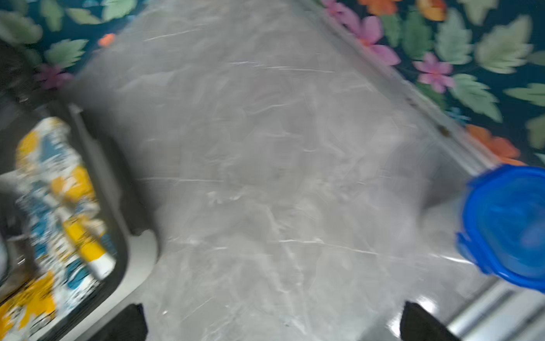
How much farther from the camera is the surface at column 43, row 13 than the surface at column 461, row 154 (cm)? 7.3
depth check: the surface at column 490, row 148 vs the surface at column 104, row 17, which is farther surface at column 104, row 17
If I'm looking through this camera, how far away is the surface at column 312, row 0 (cm)? 48.3
Could you estimate how far the surface at column 274, row 174 is from the camera (cm)? 39.7
Tell me how far into the scene the surface at column 447, row 116 sits, measured from the camera. Give it in cm. 40.6
Next, the distance between the surface at column 274, row 174 and the surface at column 43, row 13. Give it in cm. 50.0
